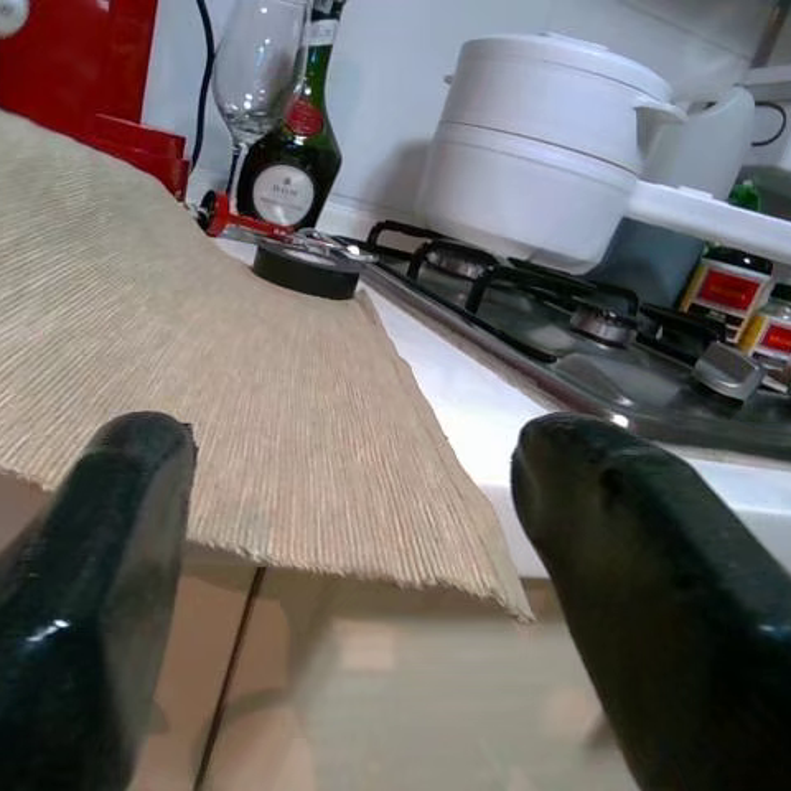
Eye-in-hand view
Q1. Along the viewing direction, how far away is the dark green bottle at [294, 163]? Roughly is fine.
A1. 61cm

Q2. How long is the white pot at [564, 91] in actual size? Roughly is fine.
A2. 19cm

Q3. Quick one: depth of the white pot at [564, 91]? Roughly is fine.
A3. 54cm

